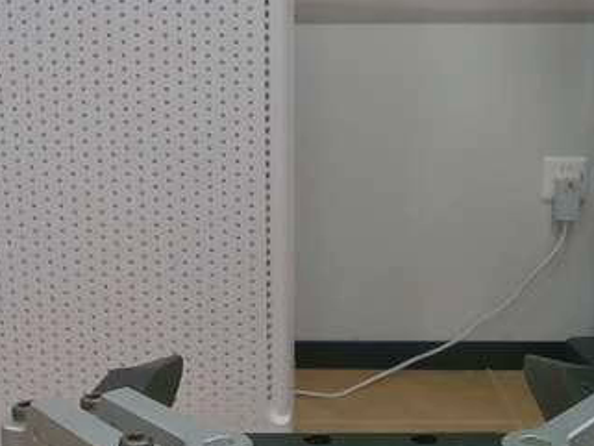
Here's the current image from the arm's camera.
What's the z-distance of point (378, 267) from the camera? About 144.9 centimeters from the camera.
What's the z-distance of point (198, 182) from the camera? About 90.2 centimeters from the camera.
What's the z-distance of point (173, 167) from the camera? About 89.9 centimeters from the camera.
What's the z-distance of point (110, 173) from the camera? About 90.3 centimeters from the camera.
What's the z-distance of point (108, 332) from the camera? About 94.0 centimeters from the camera.
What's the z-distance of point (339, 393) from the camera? About 137.2 centimeters from the camera.
